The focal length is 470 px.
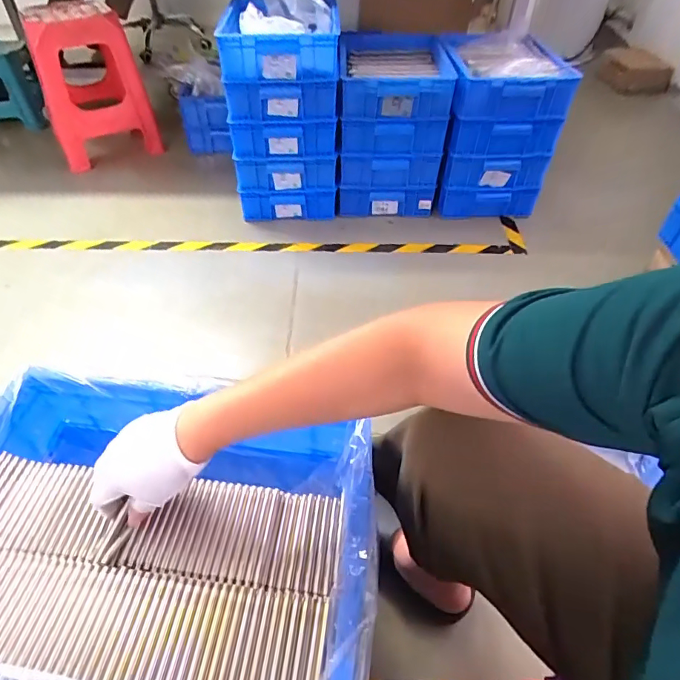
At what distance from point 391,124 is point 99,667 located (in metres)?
1.24

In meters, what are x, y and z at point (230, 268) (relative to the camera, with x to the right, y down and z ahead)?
(-0.314, -0.206, 1.332)

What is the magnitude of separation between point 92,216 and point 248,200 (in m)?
0.46

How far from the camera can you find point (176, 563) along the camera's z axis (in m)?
0.43

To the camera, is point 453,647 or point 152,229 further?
point 152,229

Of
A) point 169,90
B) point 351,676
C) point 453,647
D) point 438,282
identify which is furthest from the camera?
point 169,90

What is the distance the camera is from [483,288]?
50.73 inches

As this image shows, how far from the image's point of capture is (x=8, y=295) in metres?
1.30

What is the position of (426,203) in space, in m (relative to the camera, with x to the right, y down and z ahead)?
(0.259, -0.416, 1.424)

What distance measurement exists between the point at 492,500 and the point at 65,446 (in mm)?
497

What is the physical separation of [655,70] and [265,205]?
6.572ft

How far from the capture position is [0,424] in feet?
1.59

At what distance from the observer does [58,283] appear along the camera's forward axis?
130.8 centimetres

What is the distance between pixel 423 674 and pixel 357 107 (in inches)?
46.86

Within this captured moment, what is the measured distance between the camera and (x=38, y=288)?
1.31m

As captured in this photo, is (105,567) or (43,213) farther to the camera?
(43,213)

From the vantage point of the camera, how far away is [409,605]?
2.437 feet

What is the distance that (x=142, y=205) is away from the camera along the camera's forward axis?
1363 mm

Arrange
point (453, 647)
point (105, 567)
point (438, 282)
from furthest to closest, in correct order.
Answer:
point (438, 282) > point (453, 647) > point (105, 567)

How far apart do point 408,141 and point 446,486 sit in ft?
3.58

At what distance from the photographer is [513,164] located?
52.90 inches

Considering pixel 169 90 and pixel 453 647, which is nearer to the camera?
pixel 453 647

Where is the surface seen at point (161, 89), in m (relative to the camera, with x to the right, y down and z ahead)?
(-0.756, -1.060, 1.929)
